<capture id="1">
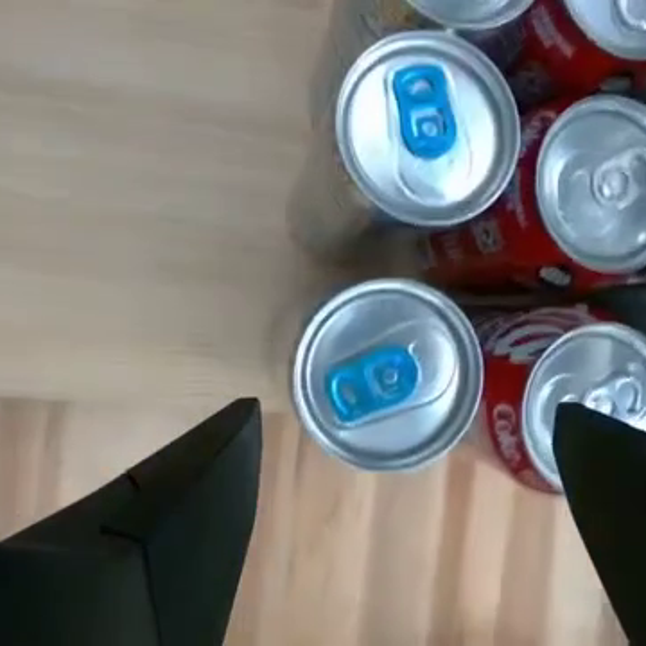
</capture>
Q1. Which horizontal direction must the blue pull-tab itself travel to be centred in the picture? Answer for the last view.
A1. left

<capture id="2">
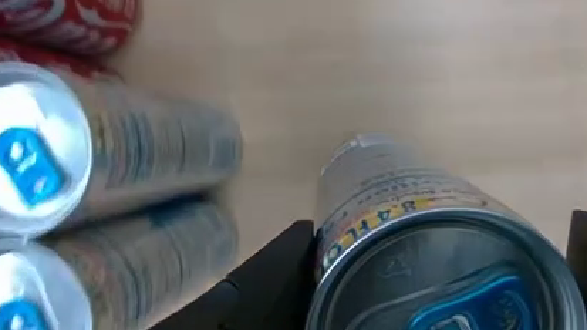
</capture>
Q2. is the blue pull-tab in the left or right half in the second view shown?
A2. left

